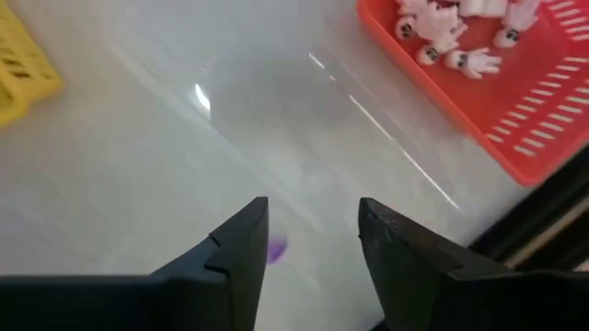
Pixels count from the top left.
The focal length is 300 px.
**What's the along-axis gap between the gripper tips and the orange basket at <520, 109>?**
Approx. 4.5 inches

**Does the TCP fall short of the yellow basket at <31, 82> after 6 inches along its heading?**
No

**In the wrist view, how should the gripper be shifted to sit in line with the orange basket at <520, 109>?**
Right: 5.9 inches; up: 0.7 inches

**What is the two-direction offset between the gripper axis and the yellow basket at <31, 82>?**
Left: 6.0 inches; up: 1.6 inches

